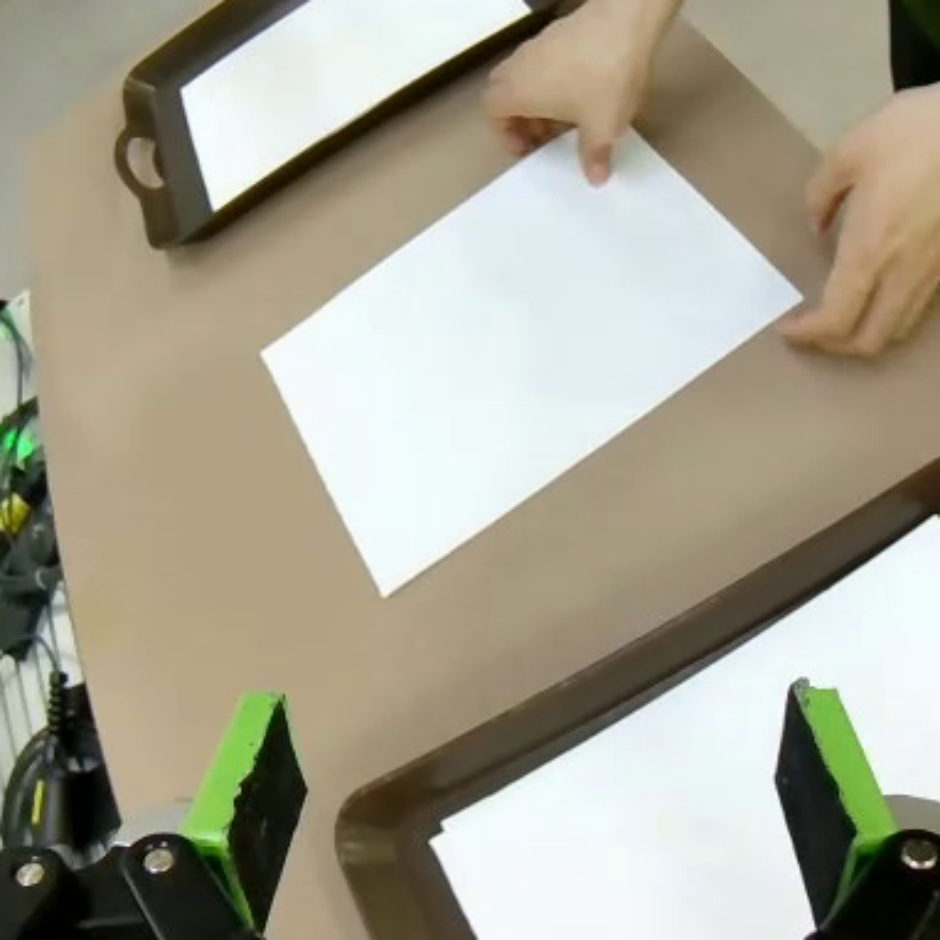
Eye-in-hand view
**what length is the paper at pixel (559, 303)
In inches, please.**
I'd guess 12 inches.

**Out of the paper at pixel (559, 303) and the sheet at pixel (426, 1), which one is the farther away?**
The sheet is further away.

